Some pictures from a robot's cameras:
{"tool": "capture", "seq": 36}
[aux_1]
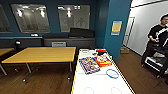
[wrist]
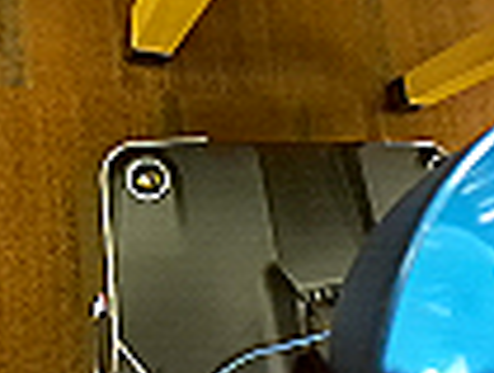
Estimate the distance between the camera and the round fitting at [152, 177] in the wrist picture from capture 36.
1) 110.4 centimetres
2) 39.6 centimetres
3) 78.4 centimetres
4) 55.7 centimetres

4

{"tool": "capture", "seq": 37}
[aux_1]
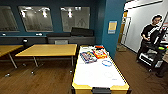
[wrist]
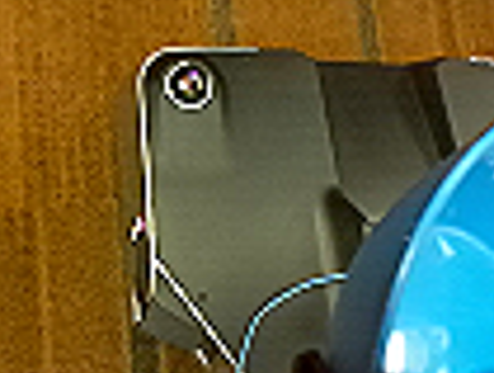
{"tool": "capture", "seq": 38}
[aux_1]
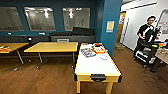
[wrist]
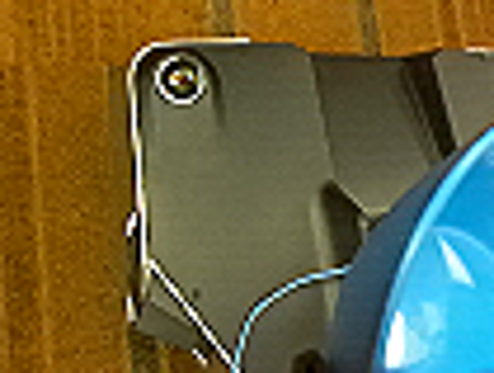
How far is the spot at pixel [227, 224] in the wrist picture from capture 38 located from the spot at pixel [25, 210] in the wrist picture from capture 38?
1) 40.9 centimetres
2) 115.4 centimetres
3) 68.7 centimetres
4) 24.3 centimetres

1

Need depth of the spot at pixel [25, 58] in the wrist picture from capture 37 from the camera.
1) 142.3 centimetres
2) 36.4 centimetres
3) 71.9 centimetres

3

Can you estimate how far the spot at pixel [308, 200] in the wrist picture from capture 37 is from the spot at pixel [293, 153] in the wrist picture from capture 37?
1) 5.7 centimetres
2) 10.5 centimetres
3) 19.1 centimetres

1

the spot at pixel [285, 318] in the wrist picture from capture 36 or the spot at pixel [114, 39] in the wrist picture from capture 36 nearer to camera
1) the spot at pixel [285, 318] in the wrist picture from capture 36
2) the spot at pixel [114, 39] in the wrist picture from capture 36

1

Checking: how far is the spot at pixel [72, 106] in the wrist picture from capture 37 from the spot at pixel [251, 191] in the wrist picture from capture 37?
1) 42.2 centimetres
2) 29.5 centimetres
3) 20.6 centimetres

1

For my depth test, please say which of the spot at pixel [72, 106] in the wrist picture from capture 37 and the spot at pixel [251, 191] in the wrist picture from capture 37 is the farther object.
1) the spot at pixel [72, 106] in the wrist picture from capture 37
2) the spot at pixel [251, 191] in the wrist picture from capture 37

1

